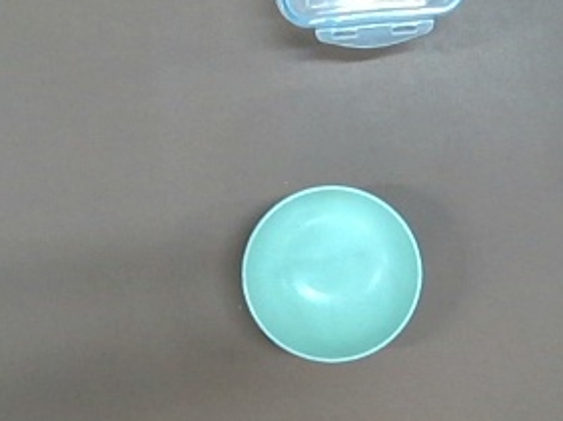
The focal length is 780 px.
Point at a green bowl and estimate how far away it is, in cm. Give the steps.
Pixel: (334, 274)
Endpoints: (252, 314), (413, 233)
Span in the image = √((413 - 252)² + (314 - 233)²) = 180 px
Physical span ≈ 13.8 cm
Depth = focal length · physical span / span in the image = 780 · 13.8 / 180 = 59.8 cm
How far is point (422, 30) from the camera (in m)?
0.550
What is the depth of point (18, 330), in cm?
63.5
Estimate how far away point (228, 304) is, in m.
0.630
